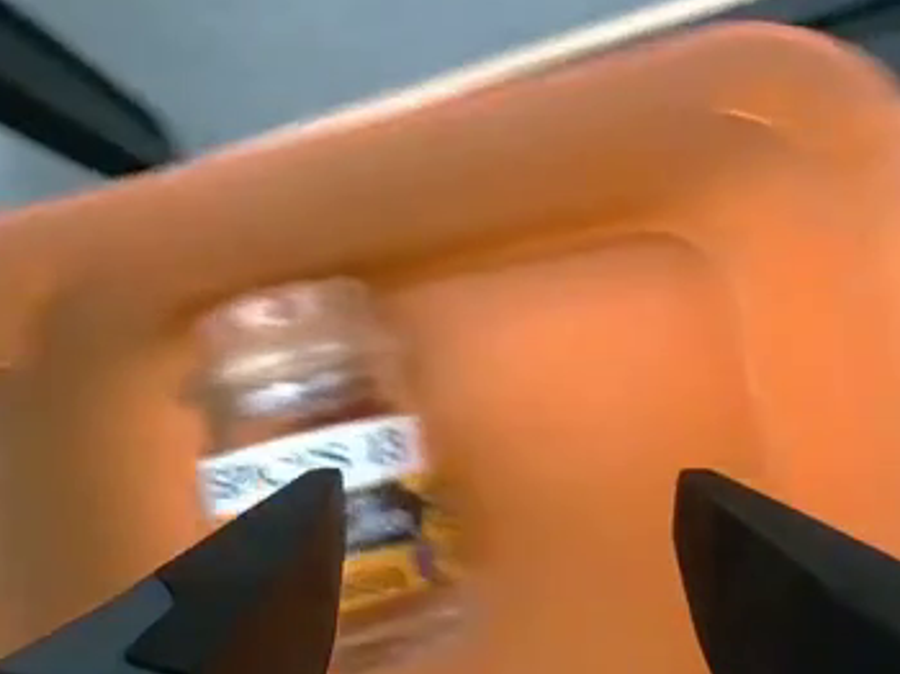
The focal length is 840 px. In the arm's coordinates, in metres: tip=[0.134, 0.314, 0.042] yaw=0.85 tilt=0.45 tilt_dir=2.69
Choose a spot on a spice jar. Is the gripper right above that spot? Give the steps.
Spice jar: at (304, 400)
Spot straight below the gripper: (518, 496)
Gap right in the picture ≈ -0.032 m
Gap up in the picture ≈ 0.017 m
Picture right, in the arm's axes = (cos(yaw), sin(yaw)) = (cos(0.85), sin(0.85)) = (0.660, 0.751)
Picture up, in the arm's axes = (-sin(yaw), cos(yaw)) = (-0.751, 0.660)
Move = gap right × picture right + gap up × picture up = -0.032 × (0.660, 0.751) + 0.017 × (-0.751, 0.660) = (-0.034, -0.013) m
Target = tip + move = (0.134, 0.314) + (-0.034, -0.013) = (0.100, 0.301) m
Length of the move = √((-0.034)² + (-0.013)²) = 0.036 m
Lined up (within 0.02 m)? 0.036 ≥ 0.02, so no
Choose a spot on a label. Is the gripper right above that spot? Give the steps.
Label: at (402, 531)
Spot straight below the gripper: (518, 496)
Gap right in the picture ≈ -0.017 m
Gap up in the picture ≈ -0.004 m
Picture right, in the arm's axes = (cos(yaw), sin(yaw)) = (cos(0.85), sin(0.85)) = (0.660, 0.751)
Picture up, in the arm's axes = (-sin(yaw), cos(yaw)) = (-0.751, 0.660)
Move = gap right × picture right + gap up × picture up = -0.017 × (0.660, 0.751) + (-0.004) × (-0.751, 0.660) = (-0.008, -0.015) m
Target = tip + move = (0.134, 0.314) + (-0.008, -0.015) = (0.126, 0.299) m
Length of the move = √((-0.008)² + (-0.015)²) = 0.017 m
Lined up (within 0.02 m)? 0.017 < 0.02, so yes
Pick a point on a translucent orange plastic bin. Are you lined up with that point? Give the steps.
Translucent orange plastic bin: at (636, 225)
Spot straight below the gripper: (518, 496)
Gap right in the picture ≈ 0.023 m
Gap up in the picture ≈ 0.051 m
Picture right, in the arm's axes = (cos(yaw), sin(yaw)) = (cos(0.85), sin(0.85)) = (0.660, 0.751)
Picture up, in the arm's axes = (-sin(yaw), cos(yaw)) = (-0.751, 0.660)
Move = gap right × picture right + gap up × picture up = 0.023 × (0.660, 0.751) + 0.051 × (-0.751, 0.660) = (-0.023, 0.051) m
Target = tip + move = (0.134, 0.314) + (-0.023, 0.051) = (0.111, 0.365) m
Length of the move = √((-0.023)² + 0.051²) = 0.056 m
Lined up (within 0.02 m)? 0.056 ≥ 0.02, so no
